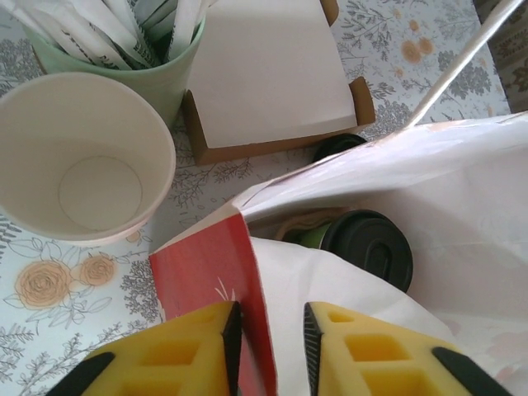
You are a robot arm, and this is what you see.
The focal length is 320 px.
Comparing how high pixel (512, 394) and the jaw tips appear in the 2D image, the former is lower.
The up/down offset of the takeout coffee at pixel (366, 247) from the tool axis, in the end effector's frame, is 74 mm down.
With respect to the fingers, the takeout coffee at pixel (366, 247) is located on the right.
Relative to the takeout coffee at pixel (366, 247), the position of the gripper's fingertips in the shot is lower.
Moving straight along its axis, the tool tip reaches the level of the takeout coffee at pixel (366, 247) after 142 mm.
